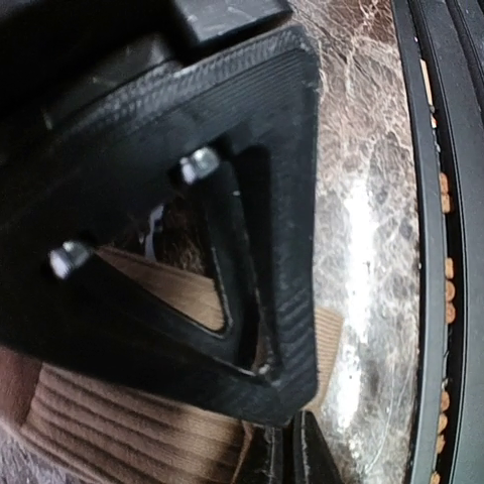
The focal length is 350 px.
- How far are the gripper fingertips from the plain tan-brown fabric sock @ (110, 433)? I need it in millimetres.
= 61
